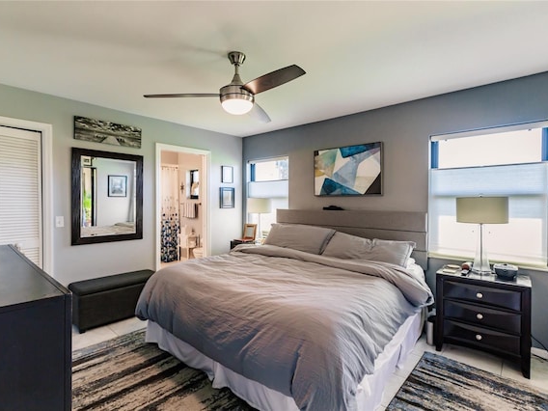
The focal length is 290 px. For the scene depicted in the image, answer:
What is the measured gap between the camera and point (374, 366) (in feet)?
5.96

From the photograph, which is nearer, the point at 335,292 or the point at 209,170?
the point at 335,292

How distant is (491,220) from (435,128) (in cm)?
117

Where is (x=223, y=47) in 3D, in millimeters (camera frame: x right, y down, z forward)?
(-381, -1188, 2212)

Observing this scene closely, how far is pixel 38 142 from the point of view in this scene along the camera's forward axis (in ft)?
10.6

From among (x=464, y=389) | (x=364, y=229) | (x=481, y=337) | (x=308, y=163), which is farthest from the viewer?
(x=308, y=163)

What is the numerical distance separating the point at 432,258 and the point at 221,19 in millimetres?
3039

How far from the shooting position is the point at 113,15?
6.06ft

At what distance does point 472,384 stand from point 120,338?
10.3ft

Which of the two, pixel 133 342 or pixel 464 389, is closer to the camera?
pixel 464 389

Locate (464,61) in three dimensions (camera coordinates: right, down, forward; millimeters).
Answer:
(1566, -1185, 2419)

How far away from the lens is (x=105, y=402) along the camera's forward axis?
201cm

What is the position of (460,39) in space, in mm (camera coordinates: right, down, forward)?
(1328, -1184, 2094)

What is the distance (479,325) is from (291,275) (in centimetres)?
171

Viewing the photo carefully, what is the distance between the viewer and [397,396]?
6.82ft

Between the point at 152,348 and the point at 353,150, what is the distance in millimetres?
3179

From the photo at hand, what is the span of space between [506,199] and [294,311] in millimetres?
2152

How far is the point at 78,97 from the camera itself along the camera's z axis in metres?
3.32

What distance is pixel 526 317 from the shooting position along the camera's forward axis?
93.4 inches

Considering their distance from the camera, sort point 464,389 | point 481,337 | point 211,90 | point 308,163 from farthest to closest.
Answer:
1. point 308,163
2. point 211,90
3. point 481,337
4. point 464,389

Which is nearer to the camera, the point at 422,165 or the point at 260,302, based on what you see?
the point at 260,302

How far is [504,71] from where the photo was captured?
8.55ft

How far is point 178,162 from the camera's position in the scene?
253 inches
